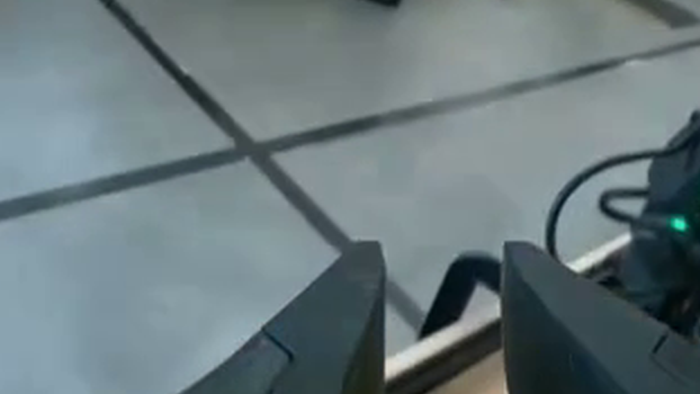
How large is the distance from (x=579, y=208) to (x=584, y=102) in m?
0.914

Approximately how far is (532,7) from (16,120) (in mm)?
2896

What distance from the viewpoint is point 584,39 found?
3854 mm

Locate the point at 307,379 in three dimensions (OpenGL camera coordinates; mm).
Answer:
(-4, -16, -66)

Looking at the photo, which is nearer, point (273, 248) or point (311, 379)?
point (311, 379)

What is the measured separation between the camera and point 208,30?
2.957 metres

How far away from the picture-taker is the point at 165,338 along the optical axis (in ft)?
5.495

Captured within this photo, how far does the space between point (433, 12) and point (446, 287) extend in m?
3.122

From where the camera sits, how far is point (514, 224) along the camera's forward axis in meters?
2.335

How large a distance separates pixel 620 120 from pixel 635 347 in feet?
10.829

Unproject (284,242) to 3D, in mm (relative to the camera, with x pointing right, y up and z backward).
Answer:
(-177, -122, -2033)

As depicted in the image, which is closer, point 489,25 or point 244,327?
point 244,327

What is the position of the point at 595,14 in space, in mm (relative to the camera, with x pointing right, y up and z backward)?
(1466, 1087, -4230)

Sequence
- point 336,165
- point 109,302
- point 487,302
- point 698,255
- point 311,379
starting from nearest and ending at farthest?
point 311,379 → point 698,255 → point 487,302 → point 109,302 → point 336,165

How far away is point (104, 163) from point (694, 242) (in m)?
1.919

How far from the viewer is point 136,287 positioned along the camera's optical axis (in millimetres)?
1781

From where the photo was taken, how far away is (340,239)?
208.7 centimetres

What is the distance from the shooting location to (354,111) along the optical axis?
2692mm

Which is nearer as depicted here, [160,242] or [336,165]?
[160,242]

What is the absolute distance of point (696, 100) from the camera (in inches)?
139.47

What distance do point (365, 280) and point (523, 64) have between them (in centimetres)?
345.2

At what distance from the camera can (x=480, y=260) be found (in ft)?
2.289

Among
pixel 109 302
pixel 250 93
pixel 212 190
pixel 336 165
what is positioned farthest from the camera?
pixel 250 93
